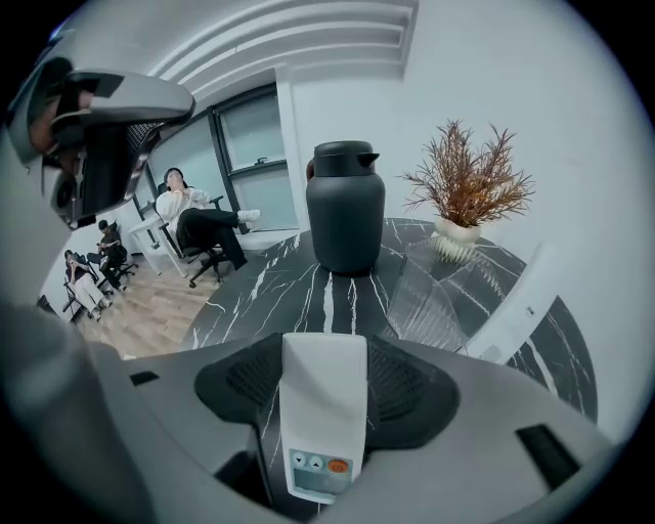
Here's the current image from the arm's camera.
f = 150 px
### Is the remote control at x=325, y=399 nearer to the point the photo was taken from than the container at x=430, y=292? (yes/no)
yes

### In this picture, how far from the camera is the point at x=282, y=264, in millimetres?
344mm

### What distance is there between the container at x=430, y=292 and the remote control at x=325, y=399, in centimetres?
11.6cm

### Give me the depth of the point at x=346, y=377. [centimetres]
8.3cm

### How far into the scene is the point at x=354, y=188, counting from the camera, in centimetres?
20.2cm

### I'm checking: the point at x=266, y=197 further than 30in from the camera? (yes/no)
yes

